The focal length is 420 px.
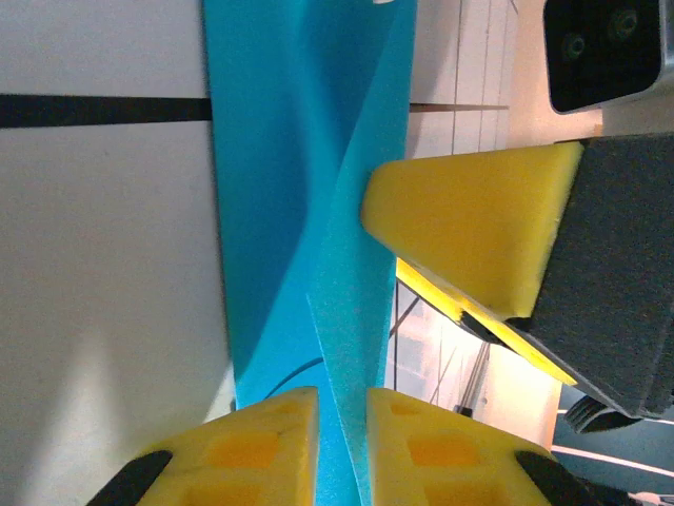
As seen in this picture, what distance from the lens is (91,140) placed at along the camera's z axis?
60 mm

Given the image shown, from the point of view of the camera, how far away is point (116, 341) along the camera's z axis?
0.068 meters

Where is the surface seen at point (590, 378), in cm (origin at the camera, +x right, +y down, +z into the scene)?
(4.7, 2.3, 7.6)

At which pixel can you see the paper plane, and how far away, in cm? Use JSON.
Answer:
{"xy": [316, 190], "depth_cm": 11.0}

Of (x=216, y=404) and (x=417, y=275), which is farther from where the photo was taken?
(x=417, y=275)

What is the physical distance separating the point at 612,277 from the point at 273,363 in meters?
0.077

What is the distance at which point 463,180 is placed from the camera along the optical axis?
8.0cm

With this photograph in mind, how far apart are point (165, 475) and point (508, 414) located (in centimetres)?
74.8

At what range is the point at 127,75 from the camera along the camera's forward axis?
64mm

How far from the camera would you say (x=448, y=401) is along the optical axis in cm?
36.9

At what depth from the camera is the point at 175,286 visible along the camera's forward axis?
0.078 metres

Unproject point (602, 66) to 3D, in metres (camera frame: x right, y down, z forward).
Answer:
(0.087, -0.061, 0.133)

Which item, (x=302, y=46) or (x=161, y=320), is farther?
(x=302, y=46)

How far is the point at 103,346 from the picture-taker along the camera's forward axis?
0.066 m

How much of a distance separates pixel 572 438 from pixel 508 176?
0.740 m

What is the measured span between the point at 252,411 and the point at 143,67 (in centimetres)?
6.2

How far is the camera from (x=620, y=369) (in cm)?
7.5

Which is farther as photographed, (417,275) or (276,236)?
(417,275)
